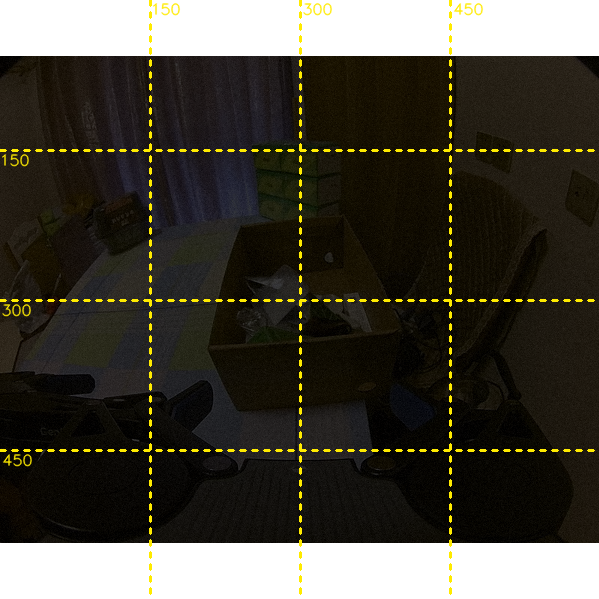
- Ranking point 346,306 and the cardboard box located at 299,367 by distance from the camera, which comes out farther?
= point 346,306
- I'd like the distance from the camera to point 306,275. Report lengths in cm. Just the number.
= 61.0
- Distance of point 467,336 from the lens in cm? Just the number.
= 67.4
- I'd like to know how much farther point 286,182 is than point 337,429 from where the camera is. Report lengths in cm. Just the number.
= 37.2
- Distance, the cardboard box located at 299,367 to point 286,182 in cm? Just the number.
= 58.8
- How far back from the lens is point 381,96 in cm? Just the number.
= 63.5
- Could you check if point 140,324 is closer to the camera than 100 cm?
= yes
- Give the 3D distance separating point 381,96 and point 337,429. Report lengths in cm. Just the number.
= 88.7
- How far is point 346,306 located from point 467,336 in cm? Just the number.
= 44.7
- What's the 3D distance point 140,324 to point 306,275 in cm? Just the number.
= 37.9
